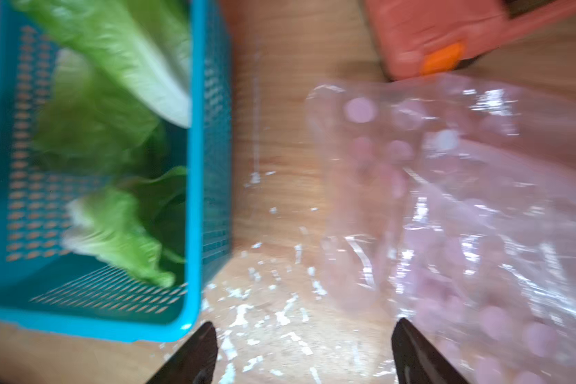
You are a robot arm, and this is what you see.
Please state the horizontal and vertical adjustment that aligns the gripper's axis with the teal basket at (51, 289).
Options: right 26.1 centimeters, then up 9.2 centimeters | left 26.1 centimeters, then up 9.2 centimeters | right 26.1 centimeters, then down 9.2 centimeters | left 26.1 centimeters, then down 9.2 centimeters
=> left 26.1 centimeters, then down 9.2 centimeters
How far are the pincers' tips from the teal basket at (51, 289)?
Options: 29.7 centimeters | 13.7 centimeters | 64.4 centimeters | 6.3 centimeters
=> 29.7 centimeters
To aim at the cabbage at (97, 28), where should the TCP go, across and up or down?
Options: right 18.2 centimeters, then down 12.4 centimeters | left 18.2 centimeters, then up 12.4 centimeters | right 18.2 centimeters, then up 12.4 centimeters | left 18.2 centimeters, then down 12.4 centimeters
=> left 18.2 centimeters, then up 12.4 centimeters
